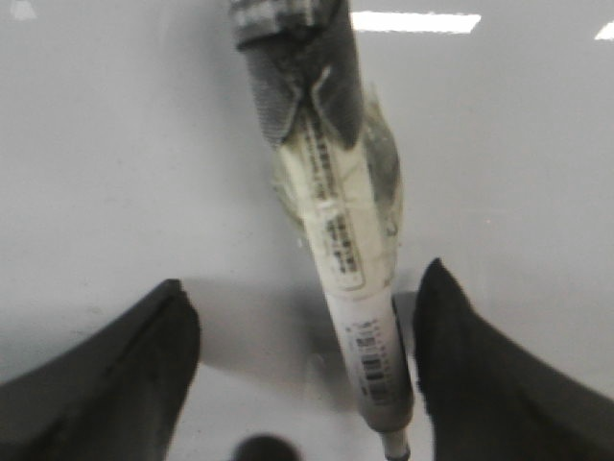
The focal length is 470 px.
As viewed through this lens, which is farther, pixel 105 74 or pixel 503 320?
pixel 503 320

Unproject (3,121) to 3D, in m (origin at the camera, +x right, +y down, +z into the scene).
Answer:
(-0.067, -0.019, 0.105)

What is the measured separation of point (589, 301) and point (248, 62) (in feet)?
0.383

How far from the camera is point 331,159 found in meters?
0.083

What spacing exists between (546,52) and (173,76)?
86mm

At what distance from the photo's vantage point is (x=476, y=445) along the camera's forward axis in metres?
0.079

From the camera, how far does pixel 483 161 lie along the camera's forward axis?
4.65 inches

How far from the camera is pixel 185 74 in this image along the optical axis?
0.348 ft

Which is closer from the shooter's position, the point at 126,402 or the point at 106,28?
the point at 126,402

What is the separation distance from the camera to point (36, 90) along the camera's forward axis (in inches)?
4.08

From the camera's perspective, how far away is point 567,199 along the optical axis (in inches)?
4.86

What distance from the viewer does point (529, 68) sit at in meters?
0.111

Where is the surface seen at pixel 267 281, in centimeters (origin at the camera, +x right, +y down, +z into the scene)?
(-1.1, 1.9, 12.5)

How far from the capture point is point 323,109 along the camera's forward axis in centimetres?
7.9

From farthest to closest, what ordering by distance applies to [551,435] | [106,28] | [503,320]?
1. [503,320]
2. [106,28]
3. [551,435]

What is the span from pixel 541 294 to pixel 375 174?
72 mm

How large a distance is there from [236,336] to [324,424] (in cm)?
4.0

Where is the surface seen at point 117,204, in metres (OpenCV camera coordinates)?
(-0.046, -0.001, 0.115)

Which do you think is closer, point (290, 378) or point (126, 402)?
point (126, 402)

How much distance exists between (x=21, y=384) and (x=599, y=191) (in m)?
0.133

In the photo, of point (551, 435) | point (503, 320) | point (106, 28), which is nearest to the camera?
point (551, 435)

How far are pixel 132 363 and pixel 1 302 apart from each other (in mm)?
60

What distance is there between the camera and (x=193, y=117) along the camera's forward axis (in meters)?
0.109
